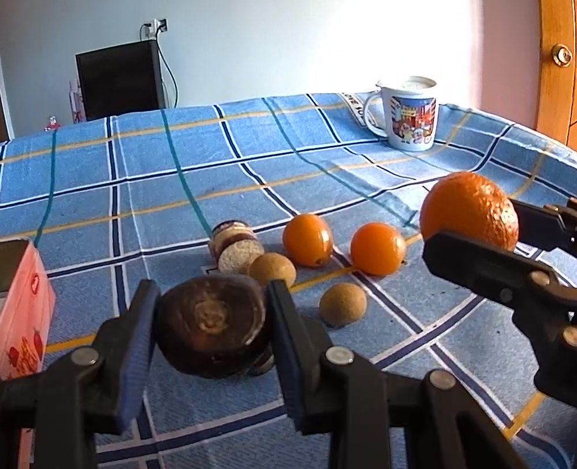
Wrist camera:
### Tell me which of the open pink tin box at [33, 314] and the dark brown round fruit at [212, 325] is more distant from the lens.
the open pink tin box

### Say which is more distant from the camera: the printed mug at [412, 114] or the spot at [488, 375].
The printed mug at [412, 114] is the farther one.

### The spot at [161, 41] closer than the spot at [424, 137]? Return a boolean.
false

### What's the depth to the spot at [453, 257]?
11.9 cm.

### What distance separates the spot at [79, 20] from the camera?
I'd say 174.0 cm.

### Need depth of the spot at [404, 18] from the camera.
About 98.5 cm from the camera.

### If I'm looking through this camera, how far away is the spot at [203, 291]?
Around 10.8 cm.

